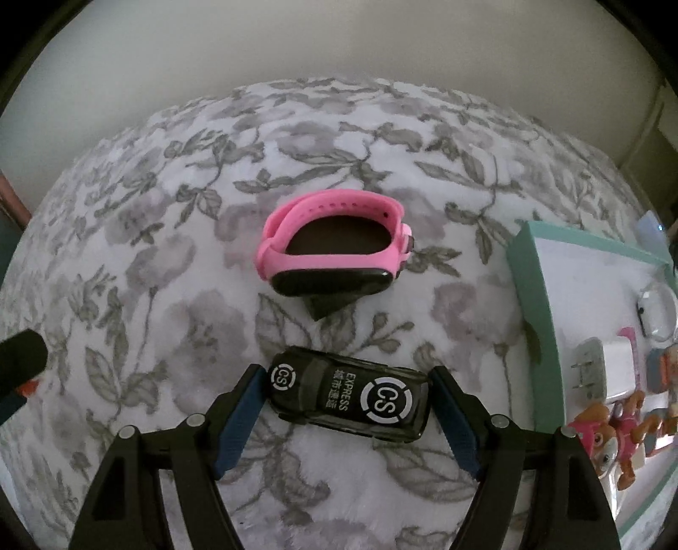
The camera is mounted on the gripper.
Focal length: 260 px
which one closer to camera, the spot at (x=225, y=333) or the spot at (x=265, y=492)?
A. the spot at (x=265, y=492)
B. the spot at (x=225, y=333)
A
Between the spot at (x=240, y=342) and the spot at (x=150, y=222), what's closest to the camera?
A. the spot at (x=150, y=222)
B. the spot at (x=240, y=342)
B
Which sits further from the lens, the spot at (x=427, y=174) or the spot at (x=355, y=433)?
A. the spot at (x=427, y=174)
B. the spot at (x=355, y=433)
A
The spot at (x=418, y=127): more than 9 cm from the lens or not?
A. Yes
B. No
A
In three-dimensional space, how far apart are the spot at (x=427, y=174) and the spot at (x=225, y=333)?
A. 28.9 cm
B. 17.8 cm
B
